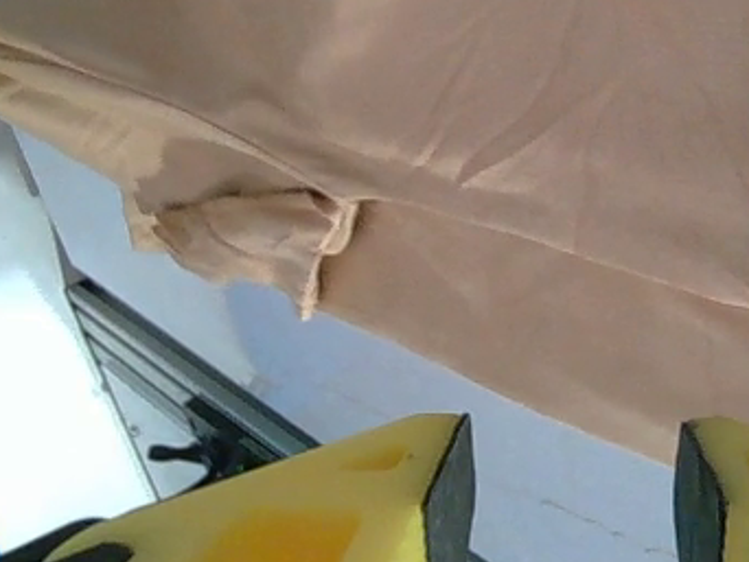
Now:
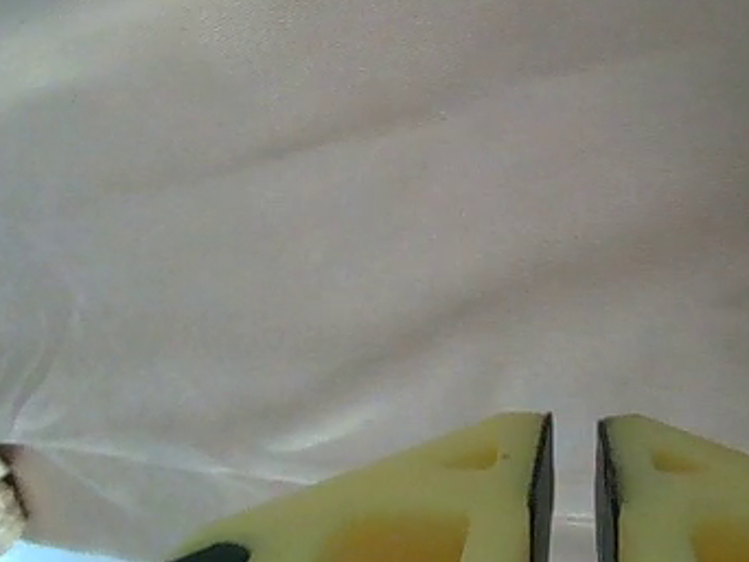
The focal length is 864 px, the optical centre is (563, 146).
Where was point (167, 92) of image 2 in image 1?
out of view
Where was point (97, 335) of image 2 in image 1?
[545, 112]
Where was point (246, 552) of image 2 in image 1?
on the gripper
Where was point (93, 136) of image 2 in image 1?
out of view
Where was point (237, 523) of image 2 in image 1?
on the gripper
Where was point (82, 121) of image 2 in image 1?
out of view
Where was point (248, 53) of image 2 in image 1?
out of view
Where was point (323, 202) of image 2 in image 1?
out of view
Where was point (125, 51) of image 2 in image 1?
out of view
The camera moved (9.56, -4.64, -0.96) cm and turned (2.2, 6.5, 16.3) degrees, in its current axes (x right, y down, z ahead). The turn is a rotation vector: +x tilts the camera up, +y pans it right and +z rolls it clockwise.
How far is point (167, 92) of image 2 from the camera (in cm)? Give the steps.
Match in image 1: out of view, so can't triangulate
Estimated depth ≈ 15.6 cm
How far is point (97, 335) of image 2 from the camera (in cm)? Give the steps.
Match in image 1: (545, 112)
Lens distortion: small
Without the rotation = (545, 112) rotated by (-2.2, -6.5, -16.3) degrees = (443, 165)
Disparity in x = 443 - 97 = 346 px
Pixels from centre = 443 - 563 = -120 px
Depth = (focal length · move right - pixels from centre · move ahead) / disparity = (864 · 9.56 - (-120) · (-0.96)) / 346 = (8259.84 - 115.2) / 346 = 8144.64 / 346 = 23.5 cm
